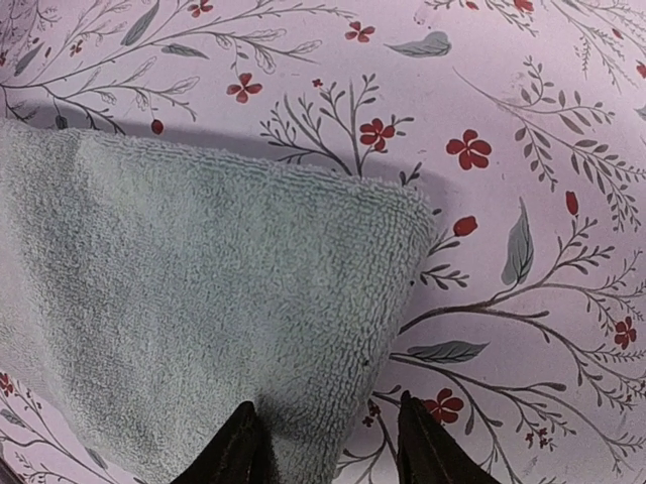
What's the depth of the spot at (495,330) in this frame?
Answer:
About 0.111 m.
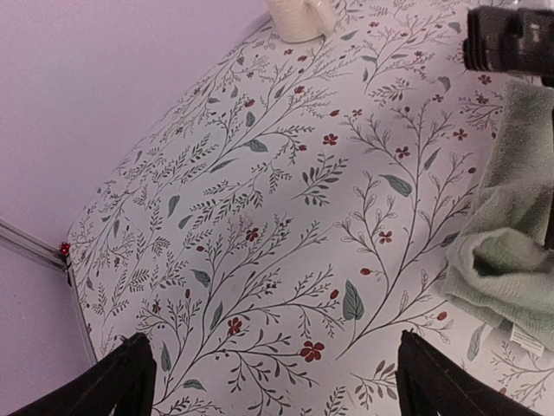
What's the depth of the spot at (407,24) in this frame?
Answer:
About 0.345 m.
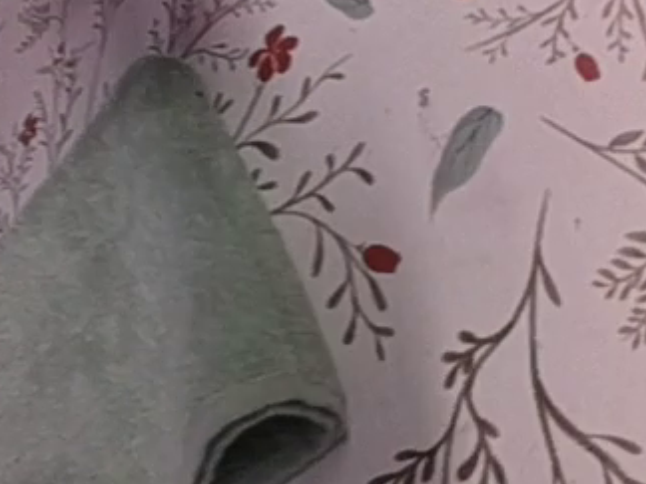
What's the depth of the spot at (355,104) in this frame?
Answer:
About 0.184 m.
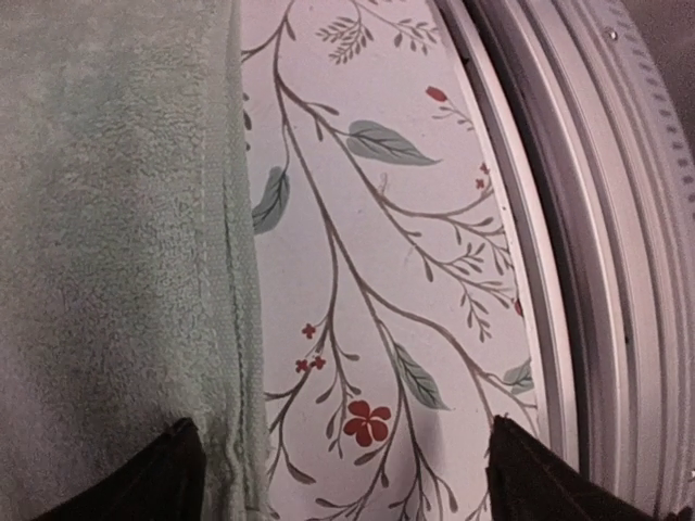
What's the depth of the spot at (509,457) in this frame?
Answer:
About 0.079 m.
